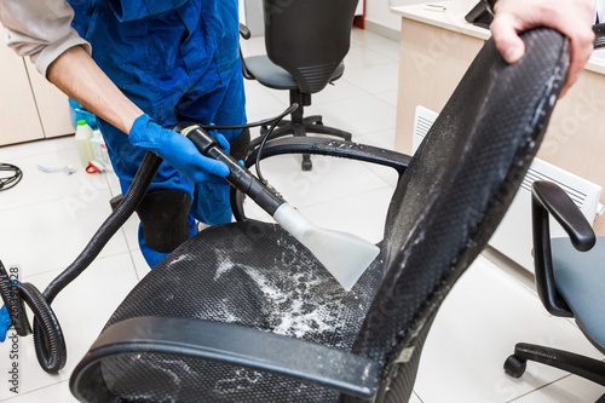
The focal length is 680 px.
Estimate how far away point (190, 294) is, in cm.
111.8
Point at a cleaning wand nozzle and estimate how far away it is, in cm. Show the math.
Pixel: (291, 219)
Edge pixels: (179, 125), (363, 270)
Size in the image = sqrt((363 - 179)^2 + (270 - 125)^2) = 234 px
Real size: about 35.7 cm
Depth = focal length * real size / size in the image = 680 * 35.7 / 234 = 103.7 cm
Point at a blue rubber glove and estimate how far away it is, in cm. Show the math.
Pixel: (178, 150)
Edge pixels: (132, 125), (225, 176)
Size in the image = sqrt((225 - 132)^2 + (176 - 125)^2) = 106 px
Real size: about 17.9 cm
Depth = focal length * real size / size in the image = 680 * 17.9 / 106 = 114.8 cm
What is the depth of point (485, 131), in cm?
67.6
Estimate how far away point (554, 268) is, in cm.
126.7
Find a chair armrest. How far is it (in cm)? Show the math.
Pixel: (225, 352)
Edge pixels: (92, 345), (378, 364)
Size in the image = sqrt((378 - 92)^2 + (364 - 345)^2) = 287 px
Real size: about 33.5 cm
Depth = focal length * real size / size in the image = 680 * 33.5 / 287 = 79.4 cm
